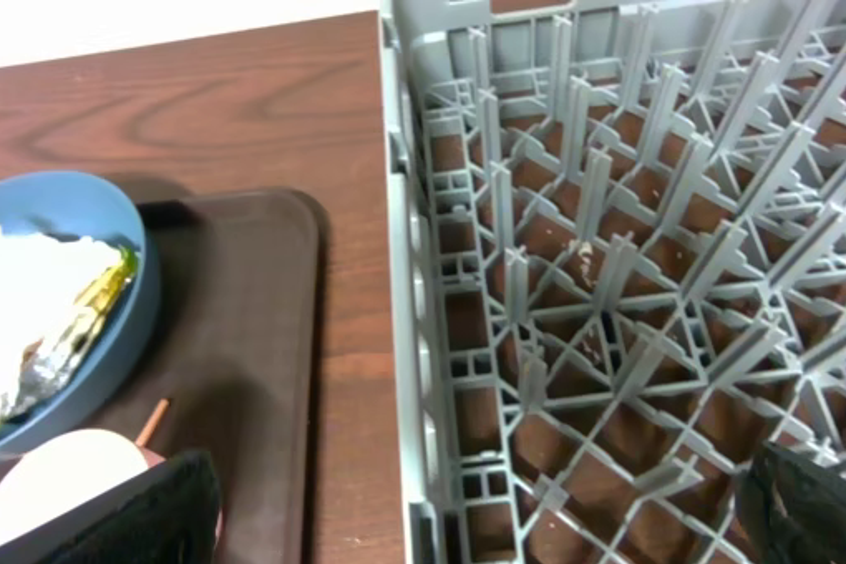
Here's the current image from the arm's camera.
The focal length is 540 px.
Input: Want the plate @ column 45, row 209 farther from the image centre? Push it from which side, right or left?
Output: right
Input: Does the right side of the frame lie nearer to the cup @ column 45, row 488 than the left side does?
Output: no
